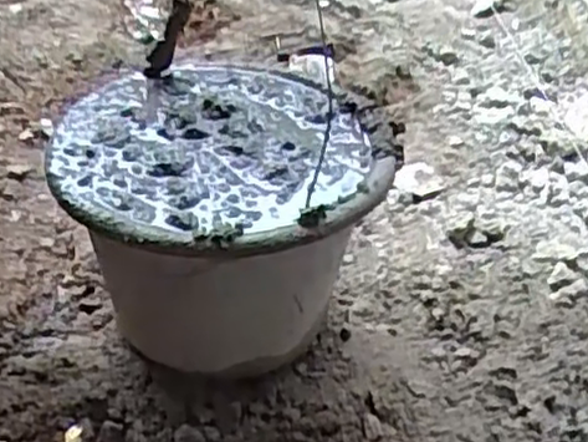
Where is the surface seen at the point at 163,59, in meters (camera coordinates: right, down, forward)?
(-0.123, -0.152, 0.825)

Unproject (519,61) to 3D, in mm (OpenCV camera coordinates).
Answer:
(365, -259, 1439)

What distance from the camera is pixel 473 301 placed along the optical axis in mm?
930

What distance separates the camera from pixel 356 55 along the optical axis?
1.431 m

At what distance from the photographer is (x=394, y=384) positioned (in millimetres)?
812

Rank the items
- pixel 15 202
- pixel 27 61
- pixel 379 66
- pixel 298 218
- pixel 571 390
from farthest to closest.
pixel 379 66 → pixel 27 61 → pixel 15 202 → pixel 571 390 → pixel 298 218

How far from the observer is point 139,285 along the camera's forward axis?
70.4 centimetres

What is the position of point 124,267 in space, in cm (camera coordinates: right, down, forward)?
(-13.2, 3.6, 68.8)

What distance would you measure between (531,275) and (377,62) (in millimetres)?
547

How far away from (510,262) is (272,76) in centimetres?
34.3

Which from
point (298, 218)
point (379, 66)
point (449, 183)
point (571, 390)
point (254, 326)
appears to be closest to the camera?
point (298, 218)

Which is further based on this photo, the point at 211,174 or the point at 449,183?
the point at 449,183

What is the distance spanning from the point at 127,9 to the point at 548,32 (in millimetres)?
723

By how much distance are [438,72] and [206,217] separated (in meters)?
0.827

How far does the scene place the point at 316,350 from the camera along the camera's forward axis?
0.833 m

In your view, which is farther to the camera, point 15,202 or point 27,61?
point 27,61

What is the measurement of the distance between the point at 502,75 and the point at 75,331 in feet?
2.801

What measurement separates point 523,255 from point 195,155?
441 mm

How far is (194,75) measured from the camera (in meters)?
0.861

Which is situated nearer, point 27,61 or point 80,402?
point 80,402

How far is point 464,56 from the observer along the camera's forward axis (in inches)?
57.58

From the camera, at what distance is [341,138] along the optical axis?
31.14 inches

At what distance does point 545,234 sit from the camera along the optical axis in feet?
3.402
